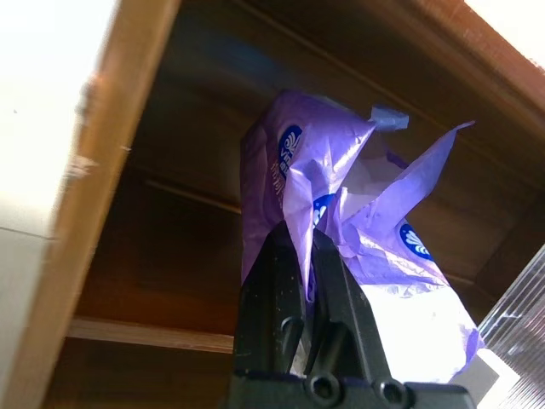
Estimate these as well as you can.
Q: the surface at <384, 308> or the surface at <345, 345> nearer to camera
A: The surface at <345, 345> is nearer.
Q: the surface at <273, 304> or the surface at <48, 244> nearer to camera
A: The surface at <273, 304> is nearer.
Q: How far from the surface at <48, 244> is the surface at <335, 278> in inches?
A: They're about 3.2 in apart.
